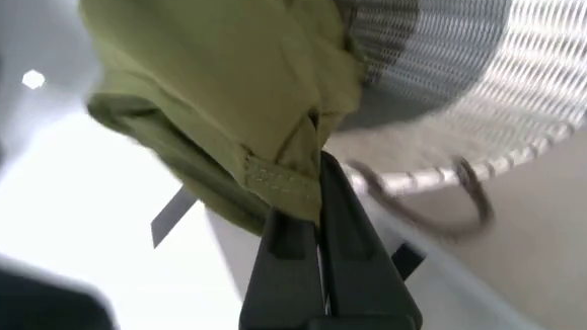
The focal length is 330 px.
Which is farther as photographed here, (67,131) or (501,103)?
(67,131)

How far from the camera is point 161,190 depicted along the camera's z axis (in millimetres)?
696

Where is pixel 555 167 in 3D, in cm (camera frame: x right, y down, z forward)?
(63.7, 0.6, 80.5)

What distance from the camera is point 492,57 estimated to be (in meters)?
0.49

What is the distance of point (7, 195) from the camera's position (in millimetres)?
555

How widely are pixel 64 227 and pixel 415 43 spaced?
0.75 meters

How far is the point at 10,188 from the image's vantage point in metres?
0.55

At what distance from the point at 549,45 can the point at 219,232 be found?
58.5 cm

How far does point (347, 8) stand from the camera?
632 millimetres

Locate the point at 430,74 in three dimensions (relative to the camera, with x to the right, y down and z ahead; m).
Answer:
(0.224, -0.149, 0.541)

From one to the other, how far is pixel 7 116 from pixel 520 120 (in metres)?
0.77

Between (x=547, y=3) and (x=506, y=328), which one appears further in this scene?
(x=506, y=328)

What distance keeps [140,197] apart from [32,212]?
0.19m

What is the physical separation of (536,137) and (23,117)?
2.479ft

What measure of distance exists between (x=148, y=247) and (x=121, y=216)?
8.9cm

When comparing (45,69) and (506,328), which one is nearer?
(45,69)

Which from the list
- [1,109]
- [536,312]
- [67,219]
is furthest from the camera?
[536,312]

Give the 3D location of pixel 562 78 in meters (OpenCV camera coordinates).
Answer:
(0.352, -0.114, 0.433)

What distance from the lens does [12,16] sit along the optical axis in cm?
46.4

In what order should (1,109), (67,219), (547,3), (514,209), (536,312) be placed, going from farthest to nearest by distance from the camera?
(514,209), (536,312), (67,219), (1,109), (547,3)

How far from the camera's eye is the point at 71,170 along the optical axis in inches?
23.45

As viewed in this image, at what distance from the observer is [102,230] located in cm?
65.9

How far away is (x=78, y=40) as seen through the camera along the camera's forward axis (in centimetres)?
51.6
